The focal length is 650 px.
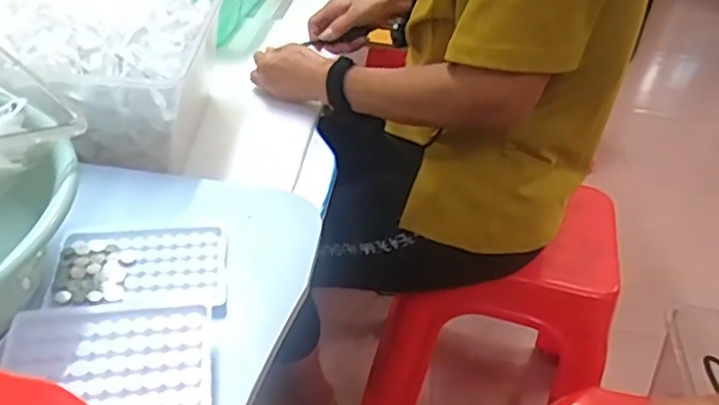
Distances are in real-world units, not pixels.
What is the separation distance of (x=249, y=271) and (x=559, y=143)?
463 millimetres

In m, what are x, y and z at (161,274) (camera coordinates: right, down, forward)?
(-0.154, 0.056, 0.511)

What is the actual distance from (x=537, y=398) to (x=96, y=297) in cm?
111.3

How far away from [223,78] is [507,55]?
0.40 metres

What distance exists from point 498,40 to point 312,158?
282 mm

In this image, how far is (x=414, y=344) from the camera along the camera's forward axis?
3.437ft

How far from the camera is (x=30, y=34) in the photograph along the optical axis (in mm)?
632

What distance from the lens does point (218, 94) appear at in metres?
0.86

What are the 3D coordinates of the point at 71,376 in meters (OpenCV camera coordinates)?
(-0.182, 0.110, 0.413)

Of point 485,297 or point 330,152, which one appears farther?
point 485,297

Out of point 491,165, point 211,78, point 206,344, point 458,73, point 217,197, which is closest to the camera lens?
point 206,344

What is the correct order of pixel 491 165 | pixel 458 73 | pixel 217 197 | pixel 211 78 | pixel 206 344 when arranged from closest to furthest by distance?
pixel 206 344 → pixel 217 197 → pixel 458 73 → pixel 491 165 → pixel 211 78

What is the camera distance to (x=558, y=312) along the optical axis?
923mm

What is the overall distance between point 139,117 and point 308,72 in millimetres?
249

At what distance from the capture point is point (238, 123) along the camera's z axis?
0.85 m

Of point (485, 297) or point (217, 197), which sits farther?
point (485, 297)

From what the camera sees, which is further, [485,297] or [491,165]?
[485,297]

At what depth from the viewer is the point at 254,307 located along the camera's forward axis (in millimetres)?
499

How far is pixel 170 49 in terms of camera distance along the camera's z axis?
0.65 meters

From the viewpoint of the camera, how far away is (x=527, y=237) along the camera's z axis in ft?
2.72

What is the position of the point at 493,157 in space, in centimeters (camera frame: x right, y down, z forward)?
(15.9, -5.3, 77.6)

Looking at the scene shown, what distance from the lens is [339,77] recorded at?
785mm

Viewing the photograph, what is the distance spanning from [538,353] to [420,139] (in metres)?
0.75
